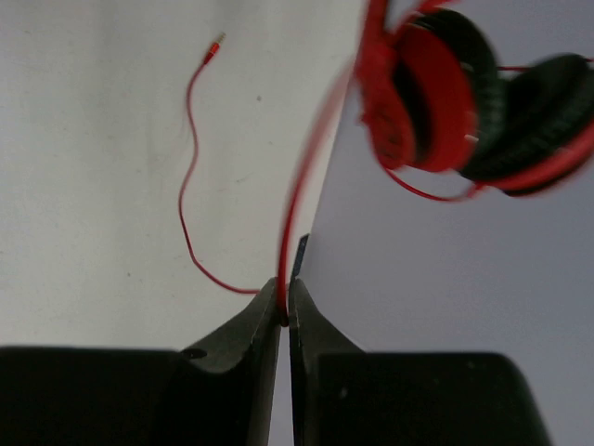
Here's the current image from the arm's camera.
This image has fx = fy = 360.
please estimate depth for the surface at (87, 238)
0.358 metres
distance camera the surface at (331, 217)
0.725 metres
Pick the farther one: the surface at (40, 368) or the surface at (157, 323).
The surface at (157, 323)
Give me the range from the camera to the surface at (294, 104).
0.518 metres
